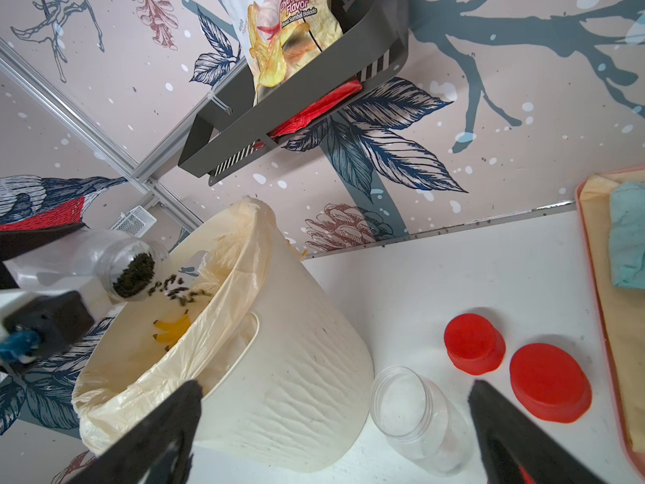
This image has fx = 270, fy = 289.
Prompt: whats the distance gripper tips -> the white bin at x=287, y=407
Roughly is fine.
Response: 241 mm, roughly.

